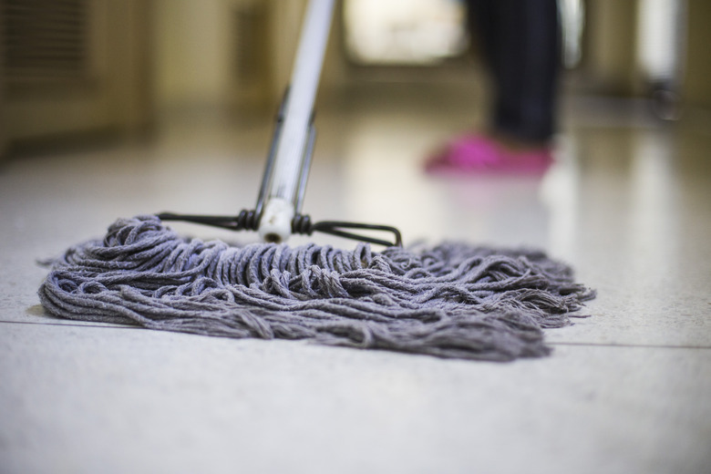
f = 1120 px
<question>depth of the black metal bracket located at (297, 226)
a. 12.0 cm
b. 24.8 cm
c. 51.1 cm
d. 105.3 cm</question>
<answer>d.</answer>
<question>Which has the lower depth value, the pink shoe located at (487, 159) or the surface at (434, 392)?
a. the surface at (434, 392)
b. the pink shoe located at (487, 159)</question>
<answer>a.</answer>
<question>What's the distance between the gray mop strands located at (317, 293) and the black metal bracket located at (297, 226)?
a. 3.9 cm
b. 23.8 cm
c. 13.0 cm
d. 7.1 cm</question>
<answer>c.</answer>
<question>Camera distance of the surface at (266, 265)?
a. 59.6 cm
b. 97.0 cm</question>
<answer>b.</answer>
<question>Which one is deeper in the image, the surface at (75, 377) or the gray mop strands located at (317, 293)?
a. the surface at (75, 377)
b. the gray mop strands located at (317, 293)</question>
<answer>b.</answer>
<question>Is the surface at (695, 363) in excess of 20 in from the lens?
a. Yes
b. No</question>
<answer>a.</answer>
